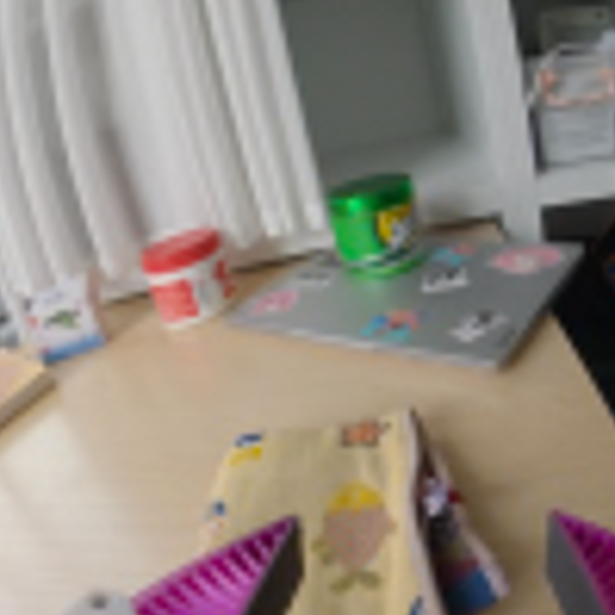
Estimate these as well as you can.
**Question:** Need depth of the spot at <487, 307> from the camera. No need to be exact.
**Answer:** About 43 centimeters.

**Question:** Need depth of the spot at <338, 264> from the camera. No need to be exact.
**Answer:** About 61 centimeters.

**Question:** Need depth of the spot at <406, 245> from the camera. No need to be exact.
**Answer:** About 53 centimeters.

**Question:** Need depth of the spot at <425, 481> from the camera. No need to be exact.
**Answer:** About 27 centimeters.

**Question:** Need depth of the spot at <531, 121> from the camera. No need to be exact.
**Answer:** About 63 centimeters.

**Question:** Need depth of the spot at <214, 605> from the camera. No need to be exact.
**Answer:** About 10 centimeters.

